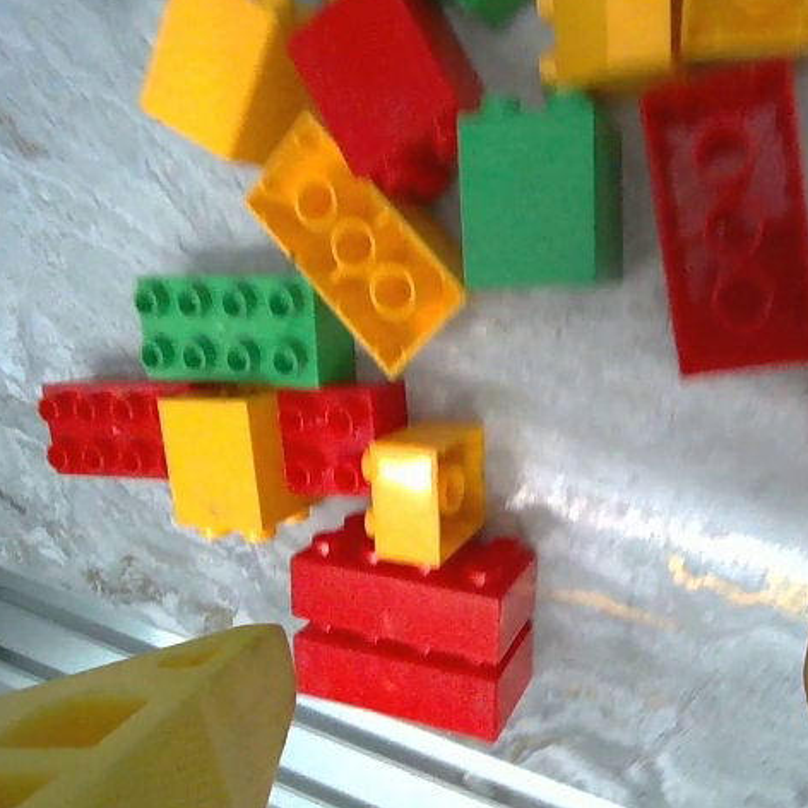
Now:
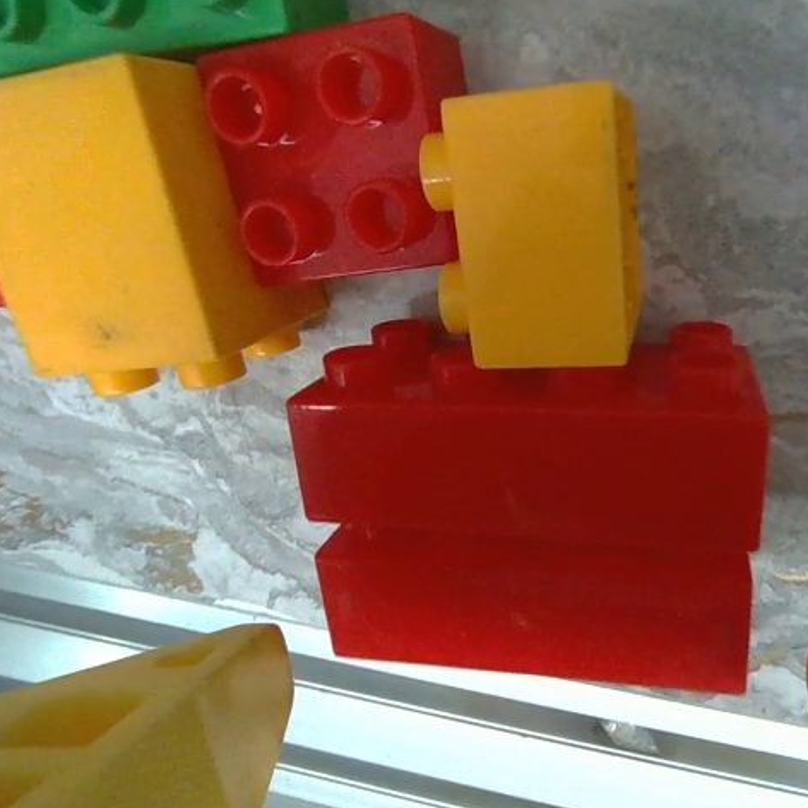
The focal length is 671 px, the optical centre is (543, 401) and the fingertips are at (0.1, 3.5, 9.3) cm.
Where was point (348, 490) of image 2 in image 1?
[313, 603]
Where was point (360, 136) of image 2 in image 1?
[341, 440]
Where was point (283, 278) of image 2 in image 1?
[302, 492]
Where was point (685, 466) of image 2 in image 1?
[465, 618]
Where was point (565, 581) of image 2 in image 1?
[410, 667]
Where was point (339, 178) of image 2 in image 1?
[330, 455]
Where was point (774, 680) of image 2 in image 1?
[558, 755]
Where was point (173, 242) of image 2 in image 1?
[251, 477]
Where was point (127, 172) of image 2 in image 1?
[238, 446]
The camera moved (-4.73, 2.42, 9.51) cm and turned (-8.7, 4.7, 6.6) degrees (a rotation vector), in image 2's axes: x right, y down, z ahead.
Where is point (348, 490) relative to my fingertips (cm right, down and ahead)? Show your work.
Same point in image 1: (313, 603)
Lens distortion: small
Without the rotation = (313, 603) rotated by (8.7, -4.7, -6.6) degrees = (279, 528)
Parallax in x = 279 − 348 = -69 px
Pixels from centre = 279 − 543 = -264 px
Depth = (focal length × move right − pixels from centre × move ahead) ÷ parallax = (671 × (-4.73) − (-264) × 9.51) ÷ (-69) = (-3173.83 − (-2510.64)) ÷ (-69) = -663.19 ÷ (-69) = 9.6 cm
Right of the camera = (x − centre x) × depth ÷ focal length = (348 − 543) × 9.6 ÷ 671 = -2.8 cm
Down from the camera = (y − centre y) × depth ÷ focal length = (490 − 401) × 9.6 ÷ 671 = 1.3 cm
Offset = (right, down, depth) − fingertips = (-2.8, 1.3, 9.6) − (0.1, 3.5, 9.3) = (-2.9, -2.2, 0.3) cm
Would closing now pinch that exact spot? no
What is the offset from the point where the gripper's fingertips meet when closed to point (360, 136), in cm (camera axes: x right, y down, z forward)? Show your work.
Same point in image 1: (341, 440)
Lens distortion: small
Without the rotation = (341, 440) rotated by (8.7, -4.7, -6.6) degrees = (279, 365)
Parallax in y = 365 − 136 = 229 px
Pixels from centre = 365 − 401 = -36 px
Depth = (focal length × move down − pixels from centre × move ahead) ÷ parallax = (671 × 2.42 − (-36) × 9.51) ÷ 229 = (1623.82 − (-342.36)) ÷ 229 = 1966.18 ÷ 229 = 8.6 cm
Right of the camera = (x − centre x) × depth ÷ focal length = (360 − 543) × 8.6 ÷ 671 = -2.3 cm
Down from the camera = (y − centre y) × depth ÷ focal length = (136 − 401) × 8.6 ÷ 671 = -3.4 cm
Offset = (right, down, depth) − fingertips = (-2.3, -3.4, 8.6) − (0.1, 3.5, 9.3) = (-2.4, -6.9, -0.7) cm
Would closing now pinch that exact spot? no
